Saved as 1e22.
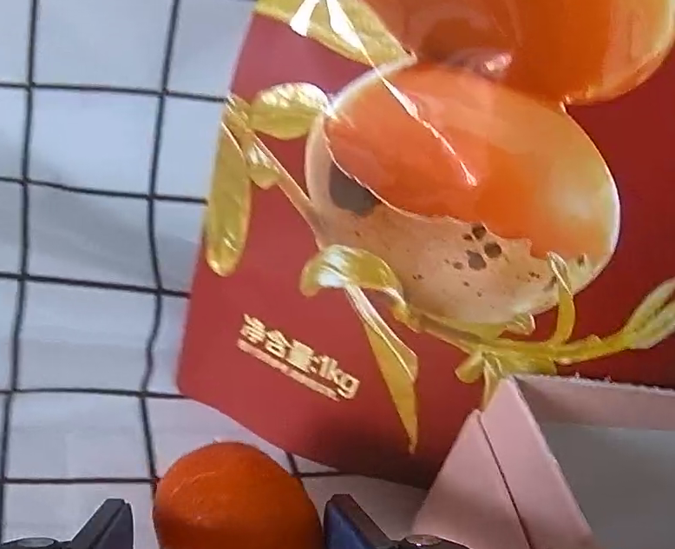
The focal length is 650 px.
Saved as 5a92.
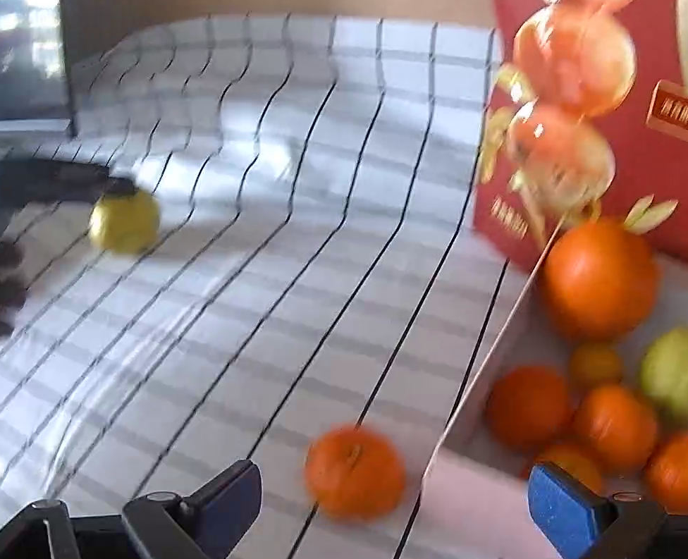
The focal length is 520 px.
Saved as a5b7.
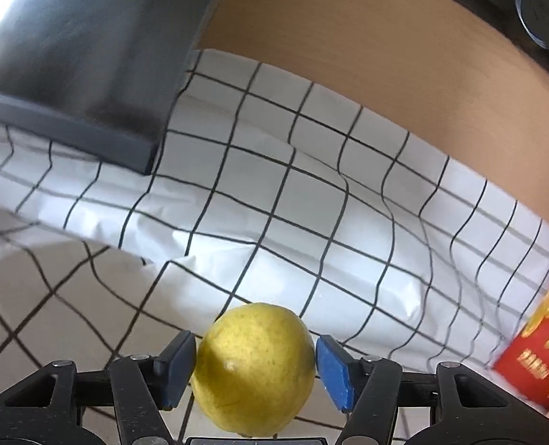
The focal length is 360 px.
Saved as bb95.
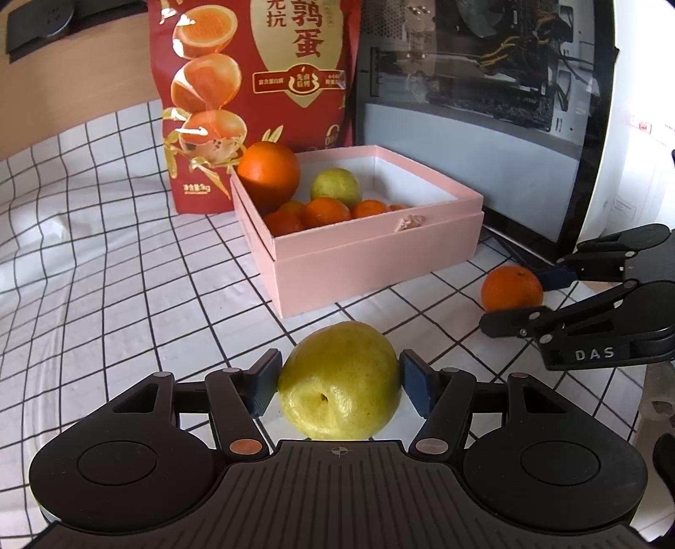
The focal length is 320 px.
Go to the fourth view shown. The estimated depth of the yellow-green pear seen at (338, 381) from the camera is 11.7cm.
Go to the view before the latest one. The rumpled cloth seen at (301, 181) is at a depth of 25.9cm.
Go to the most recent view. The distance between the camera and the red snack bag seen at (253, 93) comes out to 30.9cm.
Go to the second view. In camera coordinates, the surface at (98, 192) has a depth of 32.6cm.
